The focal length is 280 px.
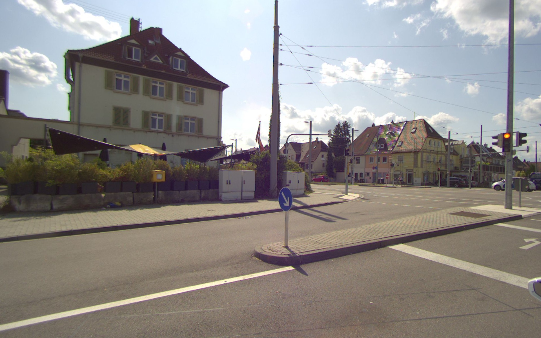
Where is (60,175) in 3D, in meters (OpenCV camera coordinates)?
(-7.71, 0.17, 10.09)

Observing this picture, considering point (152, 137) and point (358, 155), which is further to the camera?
point (358, 155)

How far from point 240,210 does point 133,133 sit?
19.7 m

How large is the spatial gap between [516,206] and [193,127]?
25611 millimetres

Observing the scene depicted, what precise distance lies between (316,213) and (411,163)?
49142 mm

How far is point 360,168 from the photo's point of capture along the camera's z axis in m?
62.2

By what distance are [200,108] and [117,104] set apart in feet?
25.2

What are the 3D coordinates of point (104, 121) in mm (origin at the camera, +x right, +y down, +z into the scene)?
(-14650, -4122, 24206)

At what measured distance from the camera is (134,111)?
1003 inches

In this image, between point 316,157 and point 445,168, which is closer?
point 445,168

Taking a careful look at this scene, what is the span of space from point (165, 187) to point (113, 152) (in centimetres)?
1569

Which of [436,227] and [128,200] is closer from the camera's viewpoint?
[436,227]

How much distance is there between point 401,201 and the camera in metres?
14.0

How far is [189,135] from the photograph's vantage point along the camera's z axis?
28269 mm

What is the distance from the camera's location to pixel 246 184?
14749 millimetres

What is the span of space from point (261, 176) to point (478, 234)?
11.3 metres

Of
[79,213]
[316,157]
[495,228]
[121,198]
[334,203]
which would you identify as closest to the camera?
[495,228]

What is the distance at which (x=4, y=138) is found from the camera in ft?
68.2

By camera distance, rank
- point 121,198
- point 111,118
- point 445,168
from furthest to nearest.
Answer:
point 445,168
point 111,118
point 121,198

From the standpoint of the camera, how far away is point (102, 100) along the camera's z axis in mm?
24128

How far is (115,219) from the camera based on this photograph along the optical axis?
320 inches

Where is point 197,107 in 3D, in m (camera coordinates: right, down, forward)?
(-7.79, -6.31, 28.67)

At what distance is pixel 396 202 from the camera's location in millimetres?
13315
